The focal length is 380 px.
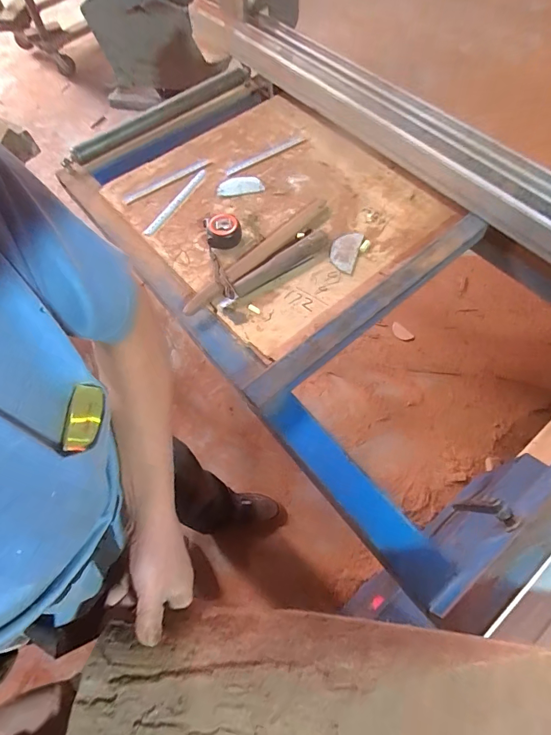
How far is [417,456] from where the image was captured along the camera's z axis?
4.363 ft

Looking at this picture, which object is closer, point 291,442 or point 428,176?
point 291,442

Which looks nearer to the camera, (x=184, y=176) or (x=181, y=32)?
(x=184, y=176)

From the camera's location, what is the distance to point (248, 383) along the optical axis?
56.9cm

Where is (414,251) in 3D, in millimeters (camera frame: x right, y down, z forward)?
(238, -199, 659)

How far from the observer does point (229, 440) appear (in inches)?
53.87

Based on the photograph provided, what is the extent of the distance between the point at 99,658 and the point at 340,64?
100.1 centimetres

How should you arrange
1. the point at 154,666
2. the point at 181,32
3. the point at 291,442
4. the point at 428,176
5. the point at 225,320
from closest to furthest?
the point at 154,666 < the point at 291,442 < the point at 225,320 < the point at 428,176 < the point at 181,32

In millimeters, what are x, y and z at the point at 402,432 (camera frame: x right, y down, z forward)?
(455, 232, 1377)

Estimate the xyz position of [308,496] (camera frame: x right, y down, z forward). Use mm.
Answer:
(111, 428, 1278)

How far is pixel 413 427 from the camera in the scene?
54.08 inches

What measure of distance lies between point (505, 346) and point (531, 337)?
0.10 metres

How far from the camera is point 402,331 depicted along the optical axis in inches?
59.78

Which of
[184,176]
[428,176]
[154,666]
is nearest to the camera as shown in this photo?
[154,666]

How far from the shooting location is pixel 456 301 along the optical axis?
1597 mm

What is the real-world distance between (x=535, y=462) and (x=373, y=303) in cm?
39.0

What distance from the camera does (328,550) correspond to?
1.20 meters

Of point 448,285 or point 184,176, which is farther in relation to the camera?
point 448,285

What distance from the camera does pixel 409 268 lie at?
2.086 feet

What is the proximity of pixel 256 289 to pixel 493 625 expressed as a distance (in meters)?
0.54

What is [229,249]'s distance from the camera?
2.264 feet

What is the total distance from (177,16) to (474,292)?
1.50 m

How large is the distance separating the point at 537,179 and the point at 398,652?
708 millimetres
